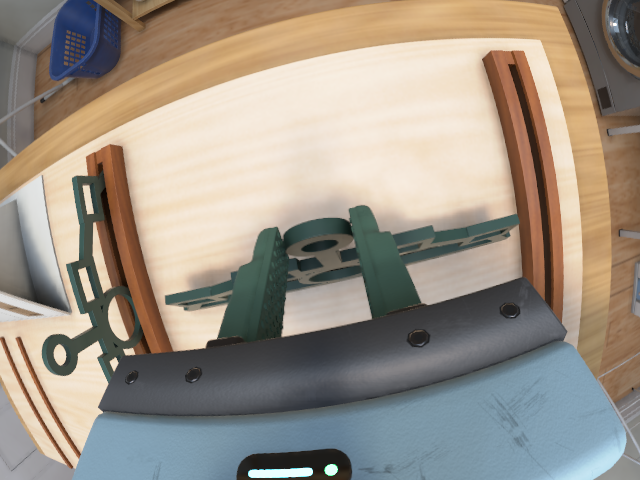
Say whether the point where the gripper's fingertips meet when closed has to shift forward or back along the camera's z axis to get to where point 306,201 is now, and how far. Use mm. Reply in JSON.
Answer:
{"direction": "forward", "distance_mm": 116}

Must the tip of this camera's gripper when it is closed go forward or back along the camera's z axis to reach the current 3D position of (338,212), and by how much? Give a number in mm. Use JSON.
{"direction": "forward", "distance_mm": 115}

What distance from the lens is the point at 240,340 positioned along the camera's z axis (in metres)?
0.08

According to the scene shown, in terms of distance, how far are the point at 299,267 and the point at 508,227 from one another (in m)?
0.16

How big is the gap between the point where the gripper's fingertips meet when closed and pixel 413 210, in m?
0.14

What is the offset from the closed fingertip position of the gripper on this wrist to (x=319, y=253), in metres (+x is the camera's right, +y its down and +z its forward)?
(0.001, 0.010, 0.010)

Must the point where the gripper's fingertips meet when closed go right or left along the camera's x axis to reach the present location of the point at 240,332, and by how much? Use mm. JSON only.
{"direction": "left", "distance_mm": 23}

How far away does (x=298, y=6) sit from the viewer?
1.01 m

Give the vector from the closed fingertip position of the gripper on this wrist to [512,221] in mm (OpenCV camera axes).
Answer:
(146, -11, 48)

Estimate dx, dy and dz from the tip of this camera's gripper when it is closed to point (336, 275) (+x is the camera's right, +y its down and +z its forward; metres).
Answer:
(0.015, 0.033, 0.106)

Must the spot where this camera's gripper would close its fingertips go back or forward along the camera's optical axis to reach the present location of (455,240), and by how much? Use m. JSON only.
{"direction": "forward", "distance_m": 0.052}

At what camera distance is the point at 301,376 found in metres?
0.06

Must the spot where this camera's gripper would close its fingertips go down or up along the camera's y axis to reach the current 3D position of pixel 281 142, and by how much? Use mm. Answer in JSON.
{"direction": "up", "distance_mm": 84}

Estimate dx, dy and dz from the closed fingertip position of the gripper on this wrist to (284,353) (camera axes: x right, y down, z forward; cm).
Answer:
(-0.6, 2.7, -9.0)

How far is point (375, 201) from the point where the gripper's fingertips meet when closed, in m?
0.13

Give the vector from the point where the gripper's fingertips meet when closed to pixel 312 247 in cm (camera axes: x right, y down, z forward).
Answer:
(-0.3, 0.7, 0.5)

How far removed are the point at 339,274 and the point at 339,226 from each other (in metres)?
0.13

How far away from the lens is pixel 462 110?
0.805ft

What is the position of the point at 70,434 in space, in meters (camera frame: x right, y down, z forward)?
(-0.474, 0.370, 0.363)
